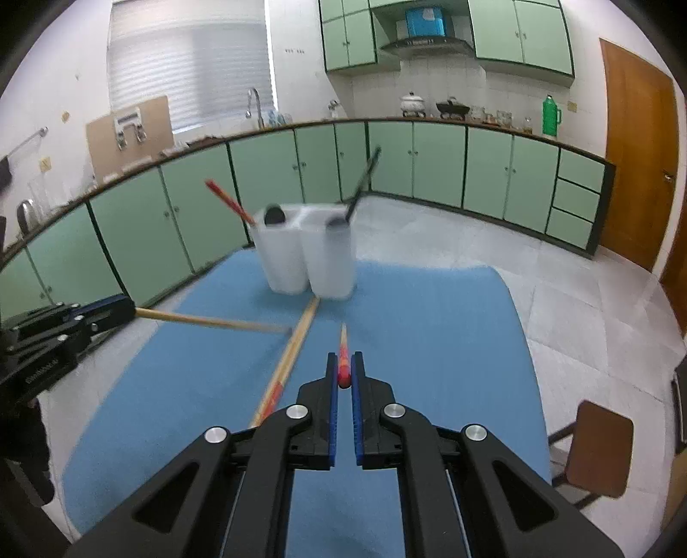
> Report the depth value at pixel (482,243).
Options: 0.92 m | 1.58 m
1.58 m
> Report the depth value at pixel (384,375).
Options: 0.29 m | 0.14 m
0.29 m
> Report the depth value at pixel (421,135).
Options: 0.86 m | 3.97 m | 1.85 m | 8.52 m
1.85 m
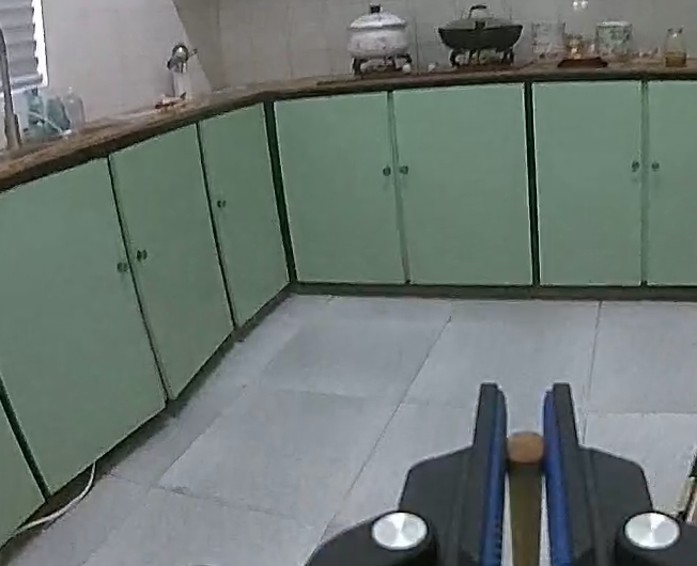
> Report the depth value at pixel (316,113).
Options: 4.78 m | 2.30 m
2.30 m
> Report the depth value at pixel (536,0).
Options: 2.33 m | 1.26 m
2.33 m
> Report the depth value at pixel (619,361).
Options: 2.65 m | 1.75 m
1.75 m
